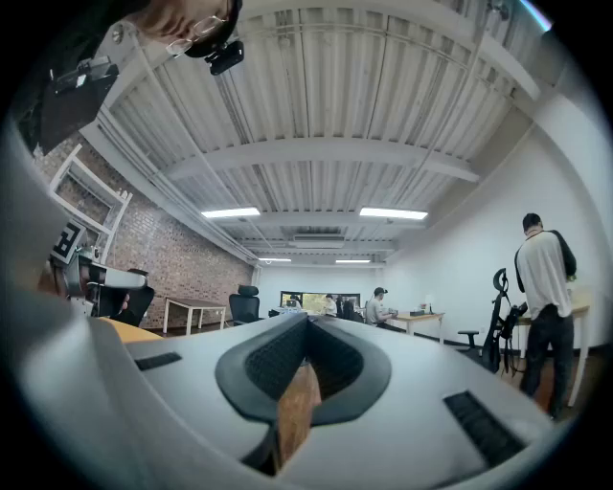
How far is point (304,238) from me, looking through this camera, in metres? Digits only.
3.868
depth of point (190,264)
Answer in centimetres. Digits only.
280.6
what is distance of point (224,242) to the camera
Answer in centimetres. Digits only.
418.8
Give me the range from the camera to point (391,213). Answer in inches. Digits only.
82.7
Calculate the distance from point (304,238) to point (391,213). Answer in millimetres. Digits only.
2300
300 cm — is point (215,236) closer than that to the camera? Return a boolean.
false
